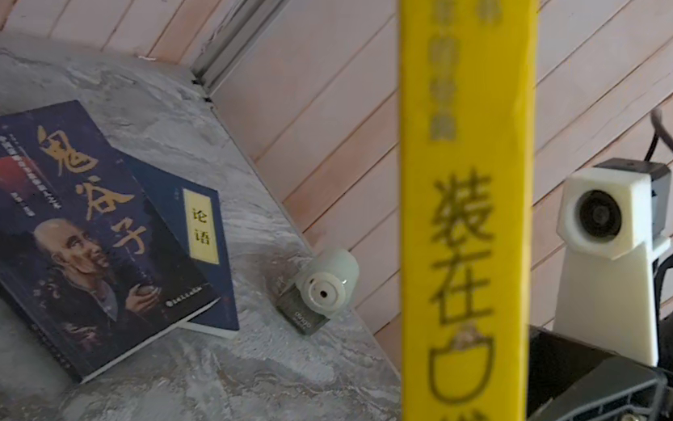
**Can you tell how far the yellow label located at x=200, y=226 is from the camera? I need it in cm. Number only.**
61.2

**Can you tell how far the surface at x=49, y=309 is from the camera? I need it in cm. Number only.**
43.8

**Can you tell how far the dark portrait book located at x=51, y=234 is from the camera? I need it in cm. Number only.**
47.4

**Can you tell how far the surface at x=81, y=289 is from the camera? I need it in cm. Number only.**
46.0

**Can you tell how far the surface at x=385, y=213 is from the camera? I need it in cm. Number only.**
79.5

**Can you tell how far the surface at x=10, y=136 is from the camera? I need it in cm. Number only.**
50.4

